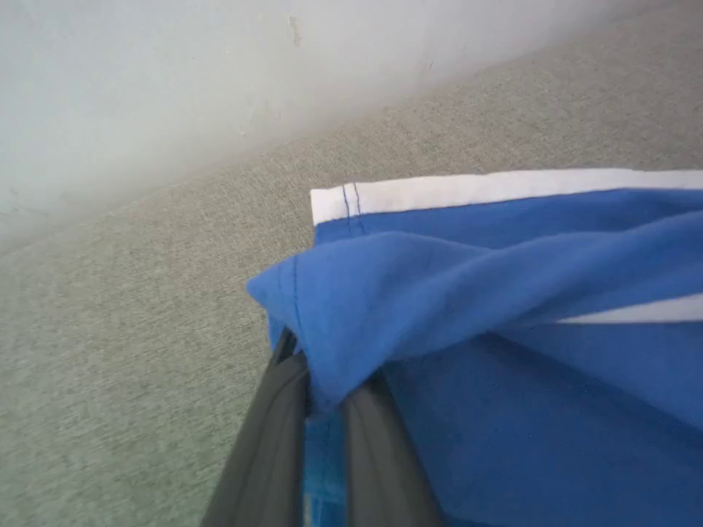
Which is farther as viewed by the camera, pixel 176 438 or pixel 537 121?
pixel 537 121

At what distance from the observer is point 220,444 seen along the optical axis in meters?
0.125

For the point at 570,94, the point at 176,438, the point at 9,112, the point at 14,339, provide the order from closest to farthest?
the point at 176,438, the point at 14,339, the point at 9,112, the point at 570,94

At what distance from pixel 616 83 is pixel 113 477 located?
0.355 meters

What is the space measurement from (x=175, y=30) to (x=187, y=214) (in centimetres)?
11.0

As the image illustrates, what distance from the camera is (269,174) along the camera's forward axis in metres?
0.207

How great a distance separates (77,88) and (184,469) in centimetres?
22.4

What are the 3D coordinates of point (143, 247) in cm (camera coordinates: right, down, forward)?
(-10.7, -0.8, 18.0)

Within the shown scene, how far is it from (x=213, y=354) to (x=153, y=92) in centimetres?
18.3

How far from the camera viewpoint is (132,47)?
0.196m

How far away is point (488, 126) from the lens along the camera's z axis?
0.225 m

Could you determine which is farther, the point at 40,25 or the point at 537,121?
the point at 537,121

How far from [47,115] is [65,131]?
1.5cm

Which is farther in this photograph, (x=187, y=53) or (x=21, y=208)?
(x=21, y=208)

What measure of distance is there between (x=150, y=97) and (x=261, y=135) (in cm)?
8.4

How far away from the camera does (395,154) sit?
21.4 centimetres

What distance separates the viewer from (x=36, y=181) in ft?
0.805

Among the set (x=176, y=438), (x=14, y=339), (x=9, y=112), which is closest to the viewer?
(x=176, y=438)

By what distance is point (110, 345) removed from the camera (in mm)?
149

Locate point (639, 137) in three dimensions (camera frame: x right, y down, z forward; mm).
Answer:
(170, -75, 211)

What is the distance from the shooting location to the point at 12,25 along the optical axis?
0.165 m

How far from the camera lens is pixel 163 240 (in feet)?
0.596

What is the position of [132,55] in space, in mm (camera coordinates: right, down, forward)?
(-129, -123, 200)
